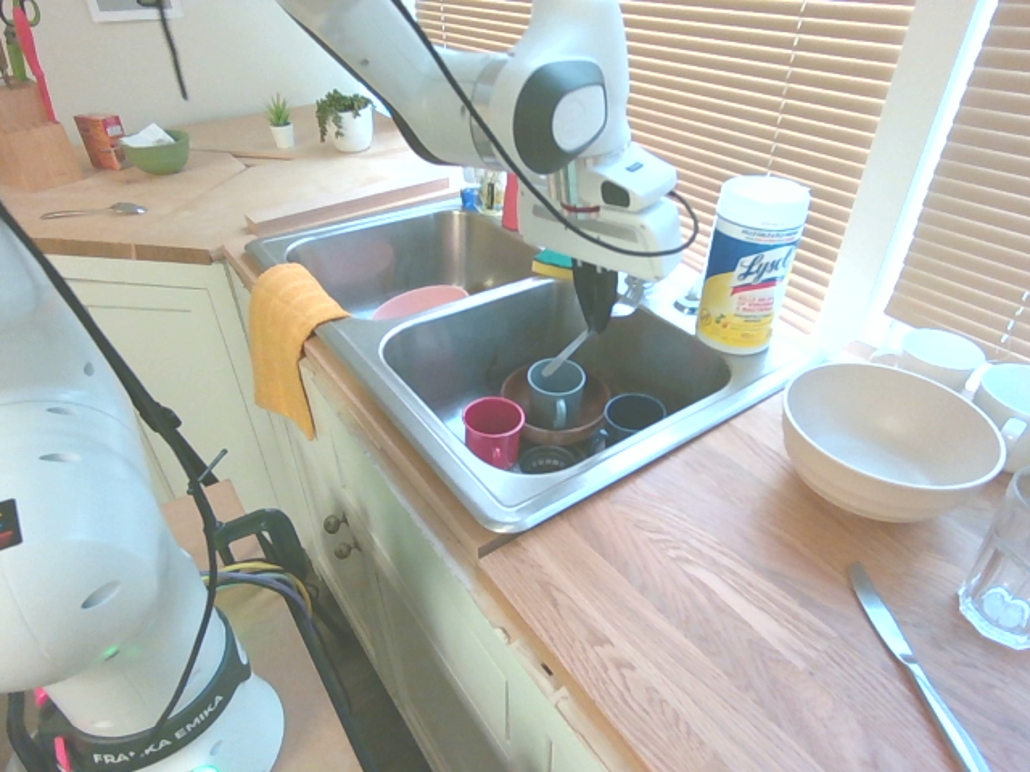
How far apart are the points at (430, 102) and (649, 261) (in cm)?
25.1
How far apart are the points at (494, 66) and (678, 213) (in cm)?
22.1
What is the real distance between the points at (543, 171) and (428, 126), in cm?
11.2
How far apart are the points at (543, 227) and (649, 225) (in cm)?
15.3
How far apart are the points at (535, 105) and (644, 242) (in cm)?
18.6
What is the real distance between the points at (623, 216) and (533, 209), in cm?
13.6
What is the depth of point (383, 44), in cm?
49.2
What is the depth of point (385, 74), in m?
0.509
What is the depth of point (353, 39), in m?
0.465
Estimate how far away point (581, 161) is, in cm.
59.6
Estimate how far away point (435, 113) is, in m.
0.546
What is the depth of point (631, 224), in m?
0.623
